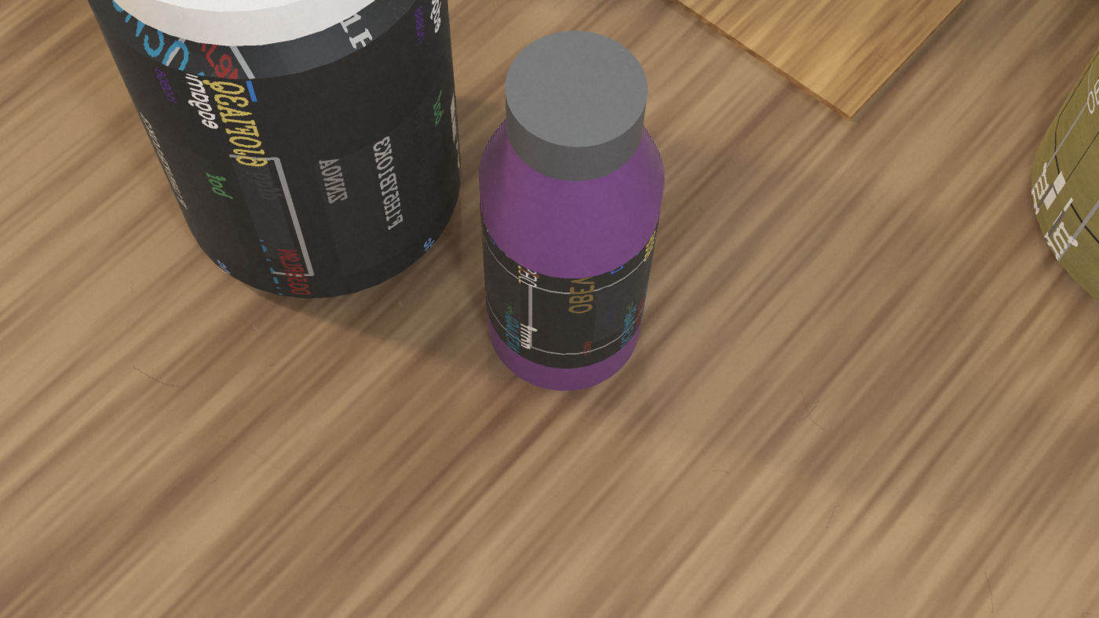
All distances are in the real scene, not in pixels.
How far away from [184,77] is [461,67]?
0.470 feet

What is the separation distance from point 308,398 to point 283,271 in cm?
3.5

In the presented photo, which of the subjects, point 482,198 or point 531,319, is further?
point 531,319

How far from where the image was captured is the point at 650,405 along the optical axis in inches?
14.41

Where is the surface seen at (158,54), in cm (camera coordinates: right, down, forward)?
(-8.3, -5.4, 28.4)

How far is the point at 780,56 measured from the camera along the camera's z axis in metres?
0.418

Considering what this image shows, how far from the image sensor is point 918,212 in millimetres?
396

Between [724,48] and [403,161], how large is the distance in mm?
136

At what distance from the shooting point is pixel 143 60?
0.288 meters

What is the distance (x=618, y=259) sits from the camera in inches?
12.11

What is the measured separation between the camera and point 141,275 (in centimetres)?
38.2

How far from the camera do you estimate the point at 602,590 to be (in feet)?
1.124

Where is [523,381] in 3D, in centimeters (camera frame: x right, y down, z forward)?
(-0.7, 2.0, 36.9)

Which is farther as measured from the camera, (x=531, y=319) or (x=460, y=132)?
(x=460, y=132)

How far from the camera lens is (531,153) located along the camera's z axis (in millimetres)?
281

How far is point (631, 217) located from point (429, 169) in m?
0.073

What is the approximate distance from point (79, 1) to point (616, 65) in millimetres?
224

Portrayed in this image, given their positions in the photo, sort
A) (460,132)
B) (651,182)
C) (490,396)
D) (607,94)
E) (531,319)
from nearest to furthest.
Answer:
(607,94)
(651,182)
(531,319)
(490,396)
(460,132)

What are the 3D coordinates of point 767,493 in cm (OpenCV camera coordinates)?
(5.8, 4.9, 35.5)

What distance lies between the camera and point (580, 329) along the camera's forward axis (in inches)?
13.15

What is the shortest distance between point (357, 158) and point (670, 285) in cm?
10.7

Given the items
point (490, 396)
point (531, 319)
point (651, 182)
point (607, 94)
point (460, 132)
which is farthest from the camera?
point (460, 132)
